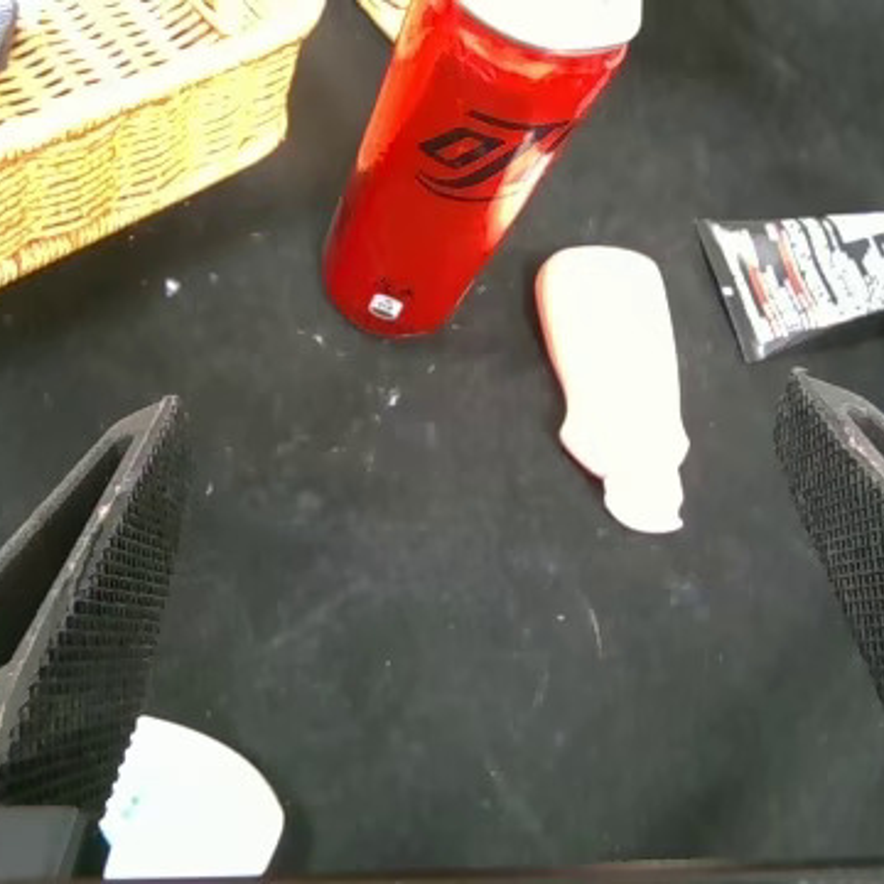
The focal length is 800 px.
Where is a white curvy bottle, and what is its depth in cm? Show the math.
Location: (600, 283)
Endpoints: (593, 247), (640, 530)
Size in the image = √((640 - 593)² + (530 - 247)²) = 287 px
Physical size ≈ 11.6 cm
Distance from the camera = focal length · physical size / size in the image = 800 · 11.6 / 287 = 32.3 cm
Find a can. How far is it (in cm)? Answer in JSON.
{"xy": [502, 62], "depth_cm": 19.1}
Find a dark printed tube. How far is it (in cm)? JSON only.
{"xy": [814, 271], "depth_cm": 37.2}
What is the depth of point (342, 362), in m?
0.30
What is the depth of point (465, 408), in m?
0.30
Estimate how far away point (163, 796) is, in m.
0.20
